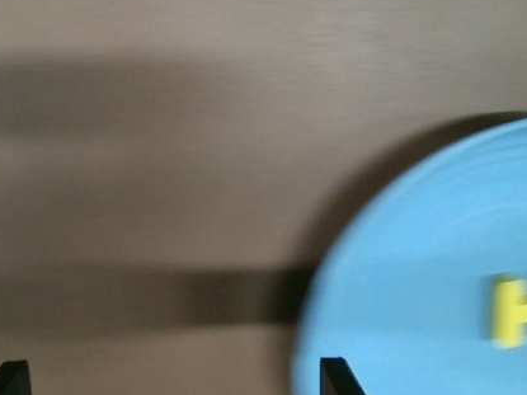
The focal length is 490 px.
- offset from gripper axis to the blue plate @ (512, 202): 13.6 cm to the right, then 4.8 cm up
